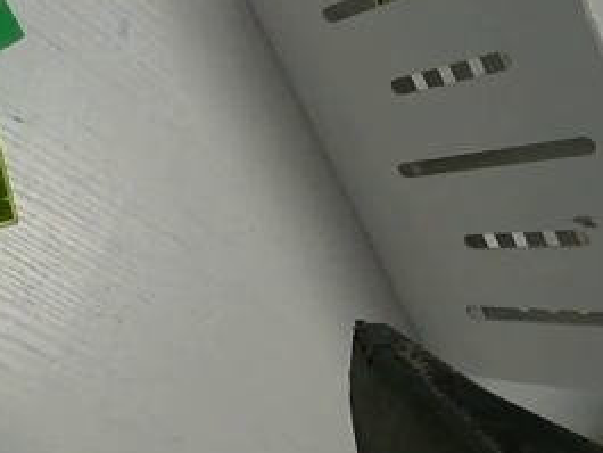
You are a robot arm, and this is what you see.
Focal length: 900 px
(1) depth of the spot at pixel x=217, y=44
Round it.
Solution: ~13 in
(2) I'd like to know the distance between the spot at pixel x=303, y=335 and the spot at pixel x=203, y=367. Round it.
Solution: ~2 in
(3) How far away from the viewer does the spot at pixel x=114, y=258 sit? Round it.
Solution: ~12 in
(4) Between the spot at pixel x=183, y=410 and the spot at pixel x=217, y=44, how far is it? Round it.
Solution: ~5 in
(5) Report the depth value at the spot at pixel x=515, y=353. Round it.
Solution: ~14 in
